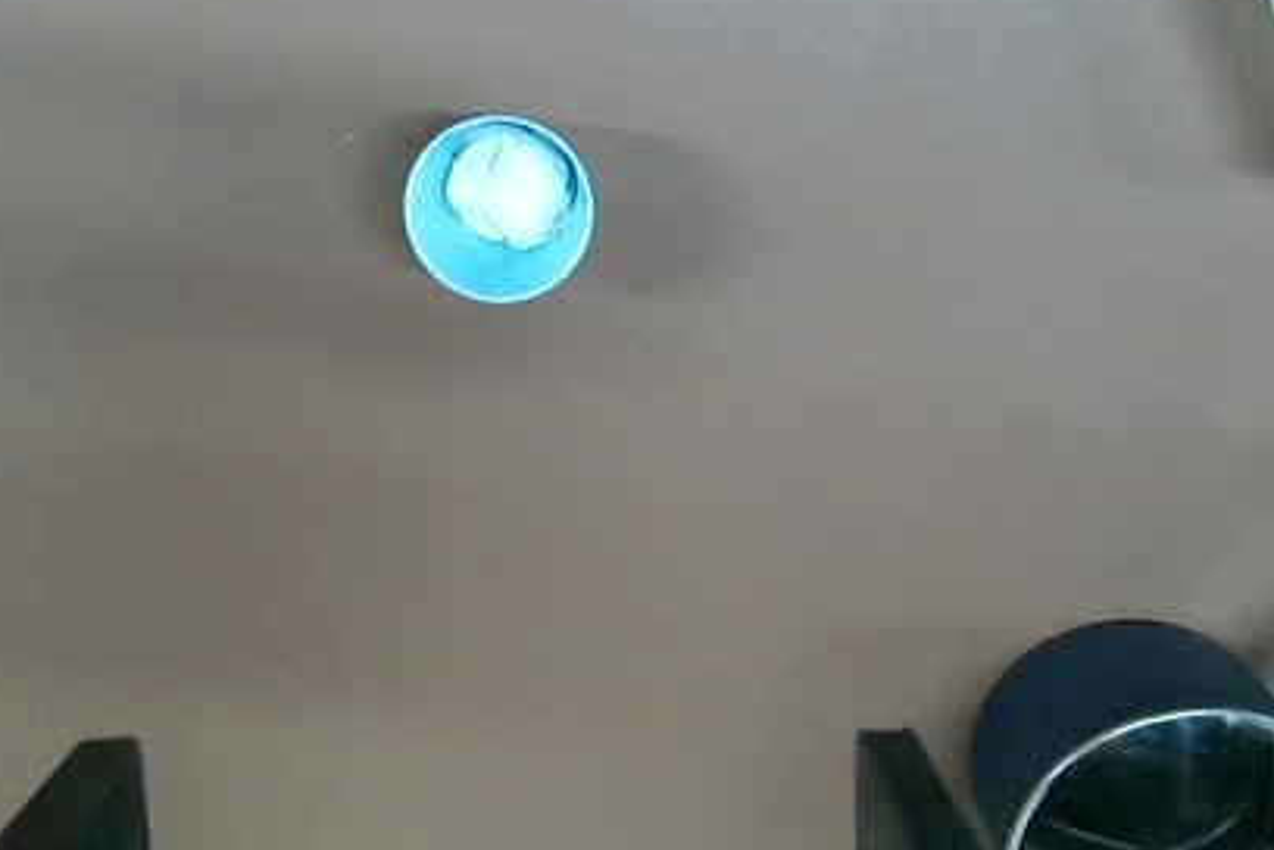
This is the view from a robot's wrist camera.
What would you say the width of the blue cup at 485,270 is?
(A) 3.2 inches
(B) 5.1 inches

(A) 3.2 inches

